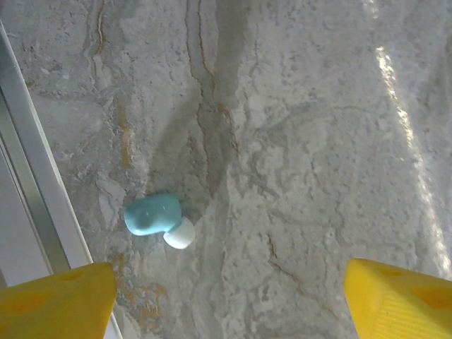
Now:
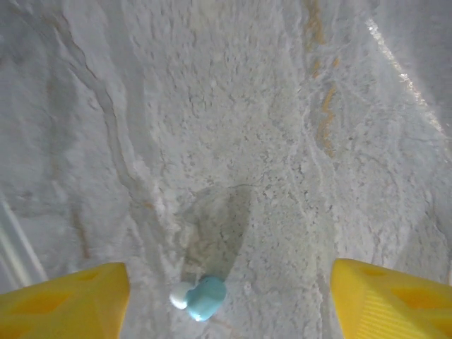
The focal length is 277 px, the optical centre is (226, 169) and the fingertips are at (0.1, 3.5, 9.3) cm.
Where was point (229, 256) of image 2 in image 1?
[316, 194]
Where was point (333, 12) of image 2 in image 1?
out of view
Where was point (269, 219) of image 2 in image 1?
[375, 157]
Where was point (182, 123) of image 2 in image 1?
[292, 12]
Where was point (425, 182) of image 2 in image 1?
out of view
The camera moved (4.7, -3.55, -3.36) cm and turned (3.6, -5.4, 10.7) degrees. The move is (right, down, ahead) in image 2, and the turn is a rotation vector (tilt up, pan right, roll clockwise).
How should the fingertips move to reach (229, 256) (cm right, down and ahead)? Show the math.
Match in image 1: (316, 194)
Lens distortion: small
With the camera's turn undone = (316, 194) rotated by (-3.6, 5.4, -10.7) degrees = (351, 192)
Parallax in x = 351 - 229 = 122 px
Pixels from centre = 351 - 226 = 125 px
Depth = (focal length × move right - pixels from centre × move ahead) / parallax = (277 × 4.7 - 125 × (-3.36)) / 122 = (1301.9 - (-420)) / 122 = 1721.9 / 122 = 14.1 cm
Right of the camera = (x - centre x) × depth / focal length = (229 - 226) × 14.1 / 277 = 0.2 cm
Down from the camera = (y - centre y) × depth / focal length = (256 - 169) × 14.1 / 277 = 4.4 cm
Offset = (right, down, depth) - fingertips = (0.2, 4.4, 14.1) - (0.1, 3.5, 9.3) = (0.1, 0.9, 4.8) cm
Would the fingertips close on that exact spot? no
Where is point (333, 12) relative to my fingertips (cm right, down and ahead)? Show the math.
Match in image 1: out of view, so can't triangulate
Estimated depth ≈ 13.2 cm
Right of the camera ≈ 5.2 cm
Down from the camera ≈ -7.6 cm
Offset = (right, down, depth) - fingertips = (5.2, -7.6, 13.2) - (0.1, 3.5, 9.3) = (5.1, -11.1, 3.9) cm
Would the fingertips close on that exact spot? no
